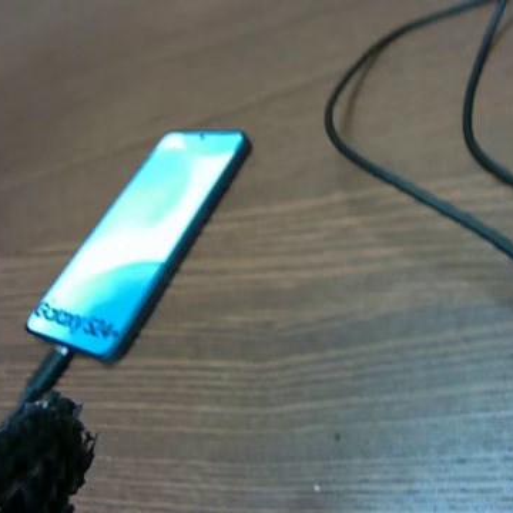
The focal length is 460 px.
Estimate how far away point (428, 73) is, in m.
0.280
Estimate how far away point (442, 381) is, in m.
0.170
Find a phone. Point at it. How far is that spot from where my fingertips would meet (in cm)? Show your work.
Where the fingertips would meet: at (318, 423), depth ≈ 9.5 cm
Phone: at (93, 308), depth ≈ 24.3 cm
Forward = object depth − fingertip depth = 24.3 − 9.5 = 14.8 cm
Right of the fingertips ≈ -11.9 cm
Down from the fingertips ≈ -0.6 cm
Straight-line distance = √(forward² + right² + down²) = √(14.8² + (-11.9)² + (-0.6)²) = 19.0 cm
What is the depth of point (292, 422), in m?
0.180
